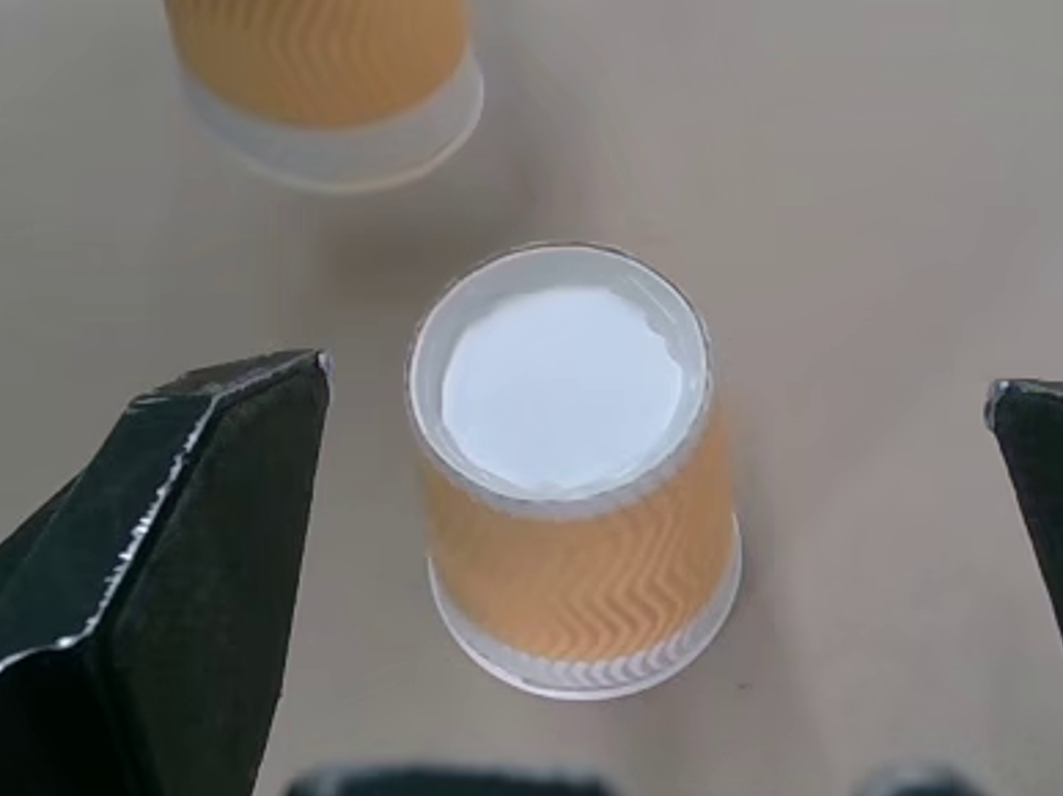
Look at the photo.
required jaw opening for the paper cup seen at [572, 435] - 2.1 inches
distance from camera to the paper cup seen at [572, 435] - 7.2 inches
